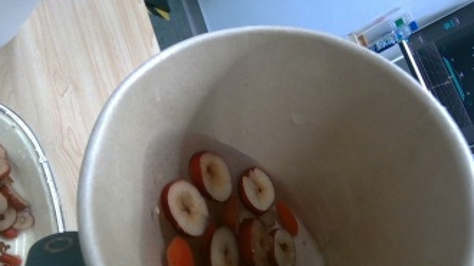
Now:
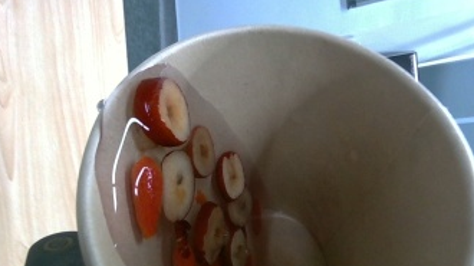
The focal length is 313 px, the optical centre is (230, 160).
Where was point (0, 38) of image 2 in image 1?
[70, 120]
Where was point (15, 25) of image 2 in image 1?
[79, 106]
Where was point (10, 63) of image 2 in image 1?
[82, 139]
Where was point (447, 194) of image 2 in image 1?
on the gripper
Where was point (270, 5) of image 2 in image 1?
[302, 11]
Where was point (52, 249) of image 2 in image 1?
on the gripper
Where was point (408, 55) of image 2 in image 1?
out of view
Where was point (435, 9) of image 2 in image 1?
out of view
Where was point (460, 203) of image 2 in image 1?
on the gripper
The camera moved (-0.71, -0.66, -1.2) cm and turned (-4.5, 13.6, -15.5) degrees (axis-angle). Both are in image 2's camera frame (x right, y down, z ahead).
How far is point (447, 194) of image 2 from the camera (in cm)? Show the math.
Same point in image 1: it moves with the camera, so can't triangulate
Depth: about 6.5 cm
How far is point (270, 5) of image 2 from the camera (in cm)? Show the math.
Same point in image 1: (302, 11)
Lens distortion: small
Without the rotation = (302, 11) rotated by (4.5, -13.6, 15.5) degrees = (269, 2)
Parallax in y = 2 - 5 = -3 px, too small to triangulate
Depth: about 143.6 cm
